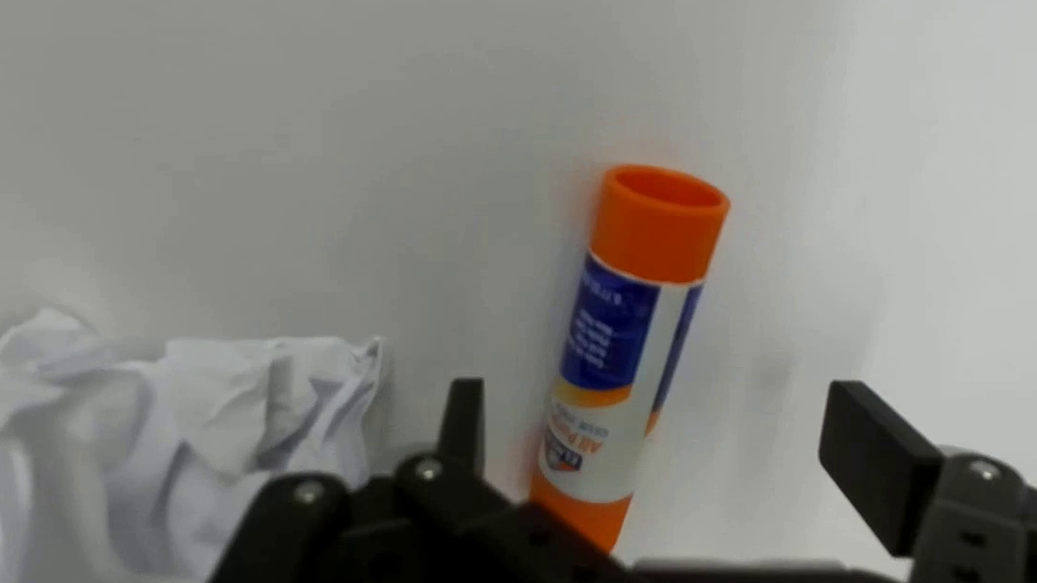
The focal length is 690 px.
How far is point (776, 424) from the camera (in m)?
0.20
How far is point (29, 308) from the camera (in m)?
0.15
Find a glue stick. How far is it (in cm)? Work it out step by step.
Position in the image: (627, 358)
Endpoints: (565, 338), (675, 372)
Size in pixels = sqrt((675 - 565)^2 + (372 - 338)^2) = 115 px
True size ≈ 2.5 cm
Distance = focal length * true size / size in pixels = 690 * 2.5 / 115 = 15.0 cm
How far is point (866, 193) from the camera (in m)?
0.16
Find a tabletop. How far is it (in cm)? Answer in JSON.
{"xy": [980, 197], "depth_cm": 16.7}
